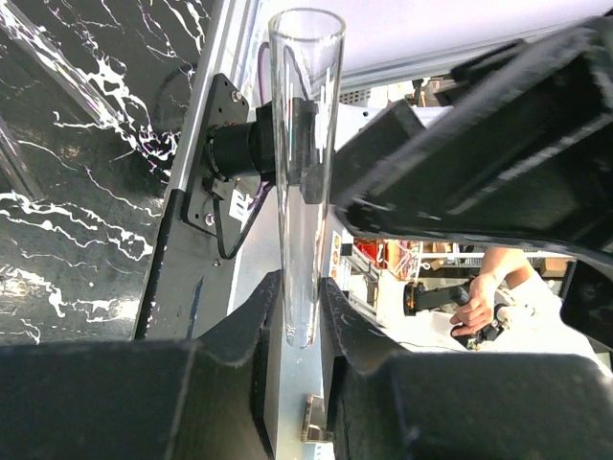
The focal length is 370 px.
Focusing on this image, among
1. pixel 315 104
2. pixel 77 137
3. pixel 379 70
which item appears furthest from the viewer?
pixel 379 70

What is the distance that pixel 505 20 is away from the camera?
589 mm

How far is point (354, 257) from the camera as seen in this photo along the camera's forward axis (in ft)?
2.948

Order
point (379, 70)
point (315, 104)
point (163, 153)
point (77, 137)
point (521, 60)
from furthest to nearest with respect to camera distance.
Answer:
point (379, 70)
point (163, 153)
point (77, 137)
point (521, 60)
point (315, 104)

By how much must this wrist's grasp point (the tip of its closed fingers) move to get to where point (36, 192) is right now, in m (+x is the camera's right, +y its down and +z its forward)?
(-0.200, -0.050, 0.125)

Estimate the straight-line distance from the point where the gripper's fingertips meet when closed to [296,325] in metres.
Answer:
0.019

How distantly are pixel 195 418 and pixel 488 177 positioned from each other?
107 mm

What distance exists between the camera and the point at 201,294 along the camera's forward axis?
43.0cm

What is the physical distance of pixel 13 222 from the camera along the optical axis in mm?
260

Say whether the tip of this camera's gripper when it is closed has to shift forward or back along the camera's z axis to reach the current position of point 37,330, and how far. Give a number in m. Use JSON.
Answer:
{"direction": "forward", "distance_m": 0.123}

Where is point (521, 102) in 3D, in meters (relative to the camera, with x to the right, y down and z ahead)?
(0.061, -0.038, 0.106)

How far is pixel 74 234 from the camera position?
299mm

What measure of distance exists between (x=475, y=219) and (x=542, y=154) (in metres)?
0.027

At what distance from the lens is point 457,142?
0.110 metres

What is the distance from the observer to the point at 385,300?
1.065 meters

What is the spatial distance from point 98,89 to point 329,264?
0.544 m

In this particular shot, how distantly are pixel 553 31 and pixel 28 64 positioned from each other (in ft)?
2.329

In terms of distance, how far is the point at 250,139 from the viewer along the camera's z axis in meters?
0.412

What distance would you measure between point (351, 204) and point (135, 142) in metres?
0.310

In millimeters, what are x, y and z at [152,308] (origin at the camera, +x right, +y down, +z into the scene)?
(-153, 74, 367)

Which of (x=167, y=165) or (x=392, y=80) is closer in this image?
(x=167, y=165)

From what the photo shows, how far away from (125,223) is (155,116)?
117 mm

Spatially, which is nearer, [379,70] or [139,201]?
[139,201]

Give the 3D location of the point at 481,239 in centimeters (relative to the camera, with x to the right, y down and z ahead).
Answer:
(5.6, 0.2, 12.1)

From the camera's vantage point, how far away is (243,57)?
522 mm

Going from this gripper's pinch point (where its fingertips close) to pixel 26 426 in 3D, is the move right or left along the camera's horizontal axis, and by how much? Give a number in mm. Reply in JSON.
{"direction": "left", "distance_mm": 21}

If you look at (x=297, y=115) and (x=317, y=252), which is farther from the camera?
(x=317, y=252)
